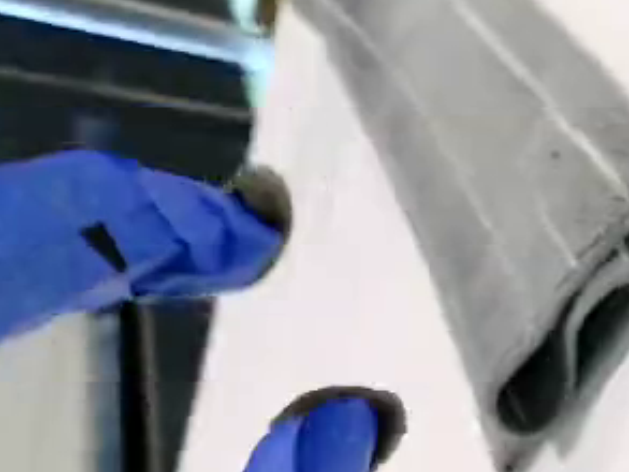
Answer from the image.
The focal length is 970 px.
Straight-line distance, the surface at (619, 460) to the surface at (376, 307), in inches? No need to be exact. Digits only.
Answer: 9
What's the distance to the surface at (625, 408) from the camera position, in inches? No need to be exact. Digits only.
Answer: 10
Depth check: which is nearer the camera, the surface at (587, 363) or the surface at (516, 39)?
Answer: surface at (587, 363)
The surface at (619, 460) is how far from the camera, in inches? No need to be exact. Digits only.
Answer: 10
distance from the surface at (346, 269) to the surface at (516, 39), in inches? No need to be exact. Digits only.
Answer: 8
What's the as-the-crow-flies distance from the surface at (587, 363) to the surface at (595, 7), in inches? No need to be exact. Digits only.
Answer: 5
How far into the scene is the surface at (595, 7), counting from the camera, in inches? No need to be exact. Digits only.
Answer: 12
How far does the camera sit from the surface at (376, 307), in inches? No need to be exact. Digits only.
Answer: 19
